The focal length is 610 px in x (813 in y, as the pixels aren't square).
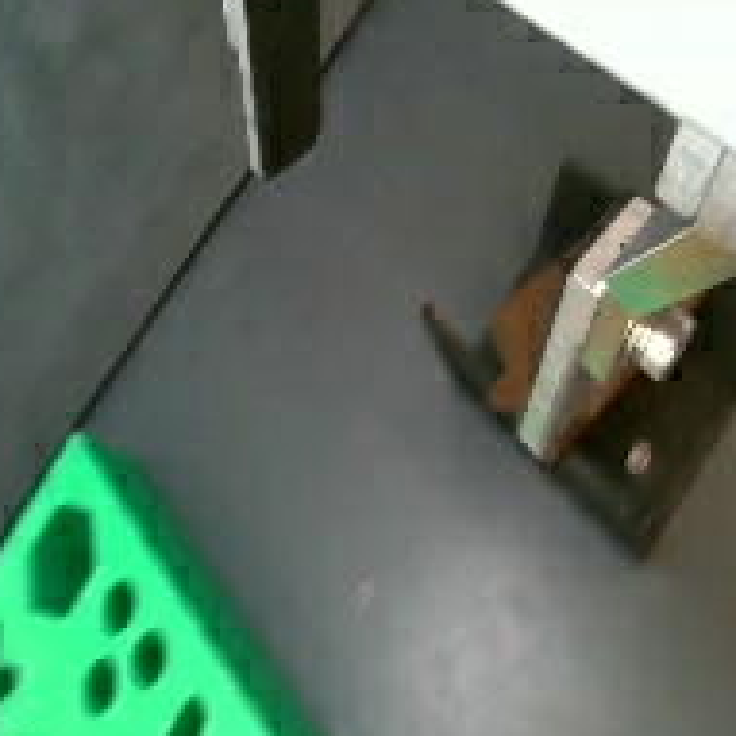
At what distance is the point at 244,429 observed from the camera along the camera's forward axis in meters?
0.393

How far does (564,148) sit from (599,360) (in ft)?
0.953

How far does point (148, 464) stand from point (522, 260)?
267 mm

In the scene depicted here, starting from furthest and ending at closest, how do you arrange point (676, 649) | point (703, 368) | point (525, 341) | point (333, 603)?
point (333, 603) → point (703, 368) → point (676, 649) → point (525, 341)

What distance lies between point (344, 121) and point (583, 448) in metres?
0.245

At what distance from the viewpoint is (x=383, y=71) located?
43.8 cm

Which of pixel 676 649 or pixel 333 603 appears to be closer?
pixel 676 649

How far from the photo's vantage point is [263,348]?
0.406 metres

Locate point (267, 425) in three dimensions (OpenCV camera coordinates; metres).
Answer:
(-0.064, 0.028, 0.388)

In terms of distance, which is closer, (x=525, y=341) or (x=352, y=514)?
(x=525, y=341)

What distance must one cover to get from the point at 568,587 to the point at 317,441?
0.157 m

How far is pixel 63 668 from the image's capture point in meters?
0.329

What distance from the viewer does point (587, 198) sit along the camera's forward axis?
32.0 centimetres

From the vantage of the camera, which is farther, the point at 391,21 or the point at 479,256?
the point at 391,21

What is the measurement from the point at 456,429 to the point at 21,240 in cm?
31.1

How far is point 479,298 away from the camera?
360 mm

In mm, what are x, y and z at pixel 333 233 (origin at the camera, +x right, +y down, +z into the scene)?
(-24, -69, 412)

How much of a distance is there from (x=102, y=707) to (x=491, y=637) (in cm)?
21.3

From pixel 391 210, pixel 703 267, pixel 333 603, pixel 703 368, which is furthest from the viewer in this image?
pixel 391 210

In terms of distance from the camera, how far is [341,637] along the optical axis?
332 millimetres

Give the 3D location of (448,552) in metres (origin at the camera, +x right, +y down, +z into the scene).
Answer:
(0.044, 0.075, 0.324)

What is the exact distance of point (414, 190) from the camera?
0.399 meters

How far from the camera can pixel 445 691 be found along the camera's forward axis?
0.305 m
